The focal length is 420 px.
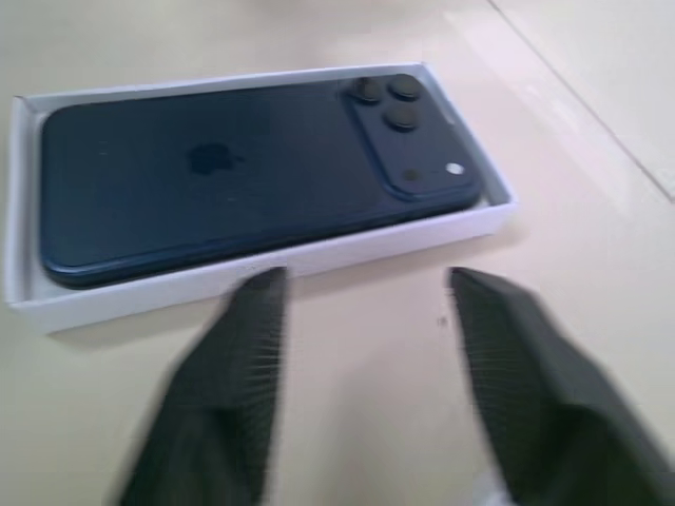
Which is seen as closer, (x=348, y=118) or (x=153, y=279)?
(x=153, y=279)

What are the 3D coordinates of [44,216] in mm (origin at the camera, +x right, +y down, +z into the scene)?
(-91, -12, 131)

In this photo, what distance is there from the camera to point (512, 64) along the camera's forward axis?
26.1 centimetres

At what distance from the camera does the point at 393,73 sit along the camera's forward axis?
20.9 cm

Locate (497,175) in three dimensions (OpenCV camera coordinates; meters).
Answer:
(0.073, -0.034, 0.183)

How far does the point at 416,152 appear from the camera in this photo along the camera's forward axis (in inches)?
6.89

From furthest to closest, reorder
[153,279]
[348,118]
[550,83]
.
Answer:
[550,83]
[348,118]
[153,279]

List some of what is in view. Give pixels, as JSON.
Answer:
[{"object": "box wall", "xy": [263, 264]}]

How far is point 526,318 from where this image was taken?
7.0cm

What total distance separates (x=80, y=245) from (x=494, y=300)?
12.0 centimetres

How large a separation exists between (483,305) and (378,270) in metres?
0.081

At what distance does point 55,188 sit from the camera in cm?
13.7

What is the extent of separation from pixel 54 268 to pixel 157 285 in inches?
1.18

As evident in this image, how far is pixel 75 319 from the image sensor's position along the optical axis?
0.422 feet

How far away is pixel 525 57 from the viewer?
0.268 meters

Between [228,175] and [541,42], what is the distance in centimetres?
24.9

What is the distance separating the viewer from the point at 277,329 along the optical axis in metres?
0.082

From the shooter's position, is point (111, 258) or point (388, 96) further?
point (388, 96)
